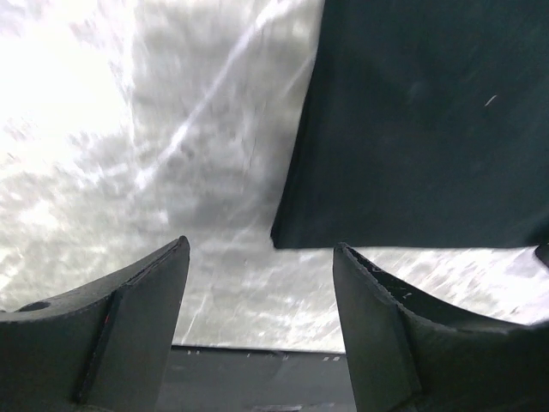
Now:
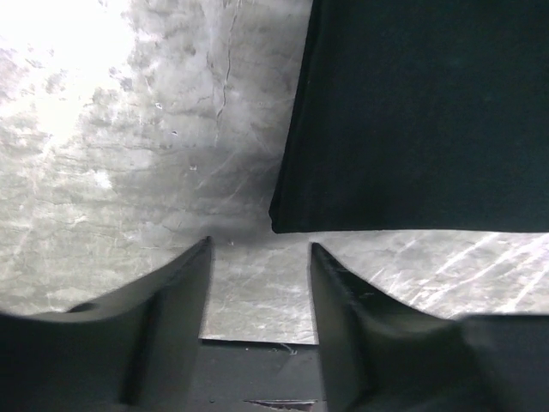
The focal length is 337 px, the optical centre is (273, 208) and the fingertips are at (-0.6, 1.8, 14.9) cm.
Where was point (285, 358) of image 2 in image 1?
[278, 363]
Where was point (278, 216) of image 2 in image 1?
[279, 241]
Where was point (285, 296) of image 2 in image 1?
[280, 306]
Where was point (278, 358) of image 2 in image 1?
[272, 364]
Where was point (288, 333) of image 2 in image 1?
[282, 339]
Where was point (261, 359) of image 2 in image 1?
[258, 365]
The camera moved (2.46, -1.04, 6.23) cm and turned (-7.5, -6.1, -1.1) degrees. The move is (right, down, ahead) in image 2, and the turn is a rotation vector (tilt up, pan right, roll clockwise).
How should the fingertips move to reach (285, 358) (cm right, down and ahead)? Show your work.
Match in image 1: (278, 363)
Lens distortion: small
Without the rotation = (278, 363) rotated by (7.5, 6.1, 1.1) degrees = (311, 314)
Parallax in y = 314 - 358 = -44 px
Pixels from centre = 314 - 208 = 106 px
Depth = (focal length * move down - pixels from centre * move ahead) / parallax = (337 * (-1.04) - 106 * 6.23) / (-44) = (-350.48 - 660.38) / (-44) = -1010.86 / (-44) = 23.0 cm
Right of the camera = (x - centre x) * depth / focal length = (285 - 273) * 23.0 / 337 = 0.8 cm
Down from the camera = (y - centre y) * depth / focal length = (358 - 208) * 23.0 / 337 = 10.2 cm
Offset = (right, down, depth) - fingertips = (0.8, 10.2, 23.0) - (-0.6, 1.8, 14.9) = (1.4, 8.4, 8.1) cm
Between the fingers? no
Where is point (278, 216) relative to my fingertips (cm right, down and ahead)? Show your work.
Match in image 1: (279, 241)
Lens distortion: small
Without the rotation = (279, 241) rotated by (7.5, 6.1, 1.1) degrees = (315, 197)
Parallax in x = 315 - 278 = 37 px
Pixels from centre = 315 - 273 = 42 px
Depth = (focal length * move right - pixels from centre * move ahead) / parallax = (337 * 2.46 - 42 * 6.23) / 37 = (829.02 - 261.66) / 37 = 567.36 / 37 = 15.3 cm
Right of the camera = (x - centre x) * depth / focal length = (278 - 273) * 15.3 / 337 = 0.2 cm
Down from the camera = (y - centre y) * depth / focal length = (216 - 208) * 15.3 / 337 = 0.4 cm
Offset = (right, down, depth) - fingertips = (0.2, 0.4, 15.3) - (-0.6, 1.8, 14.9) = (0.8, -1.4, 0.4) cm
Between the fingers? maybe
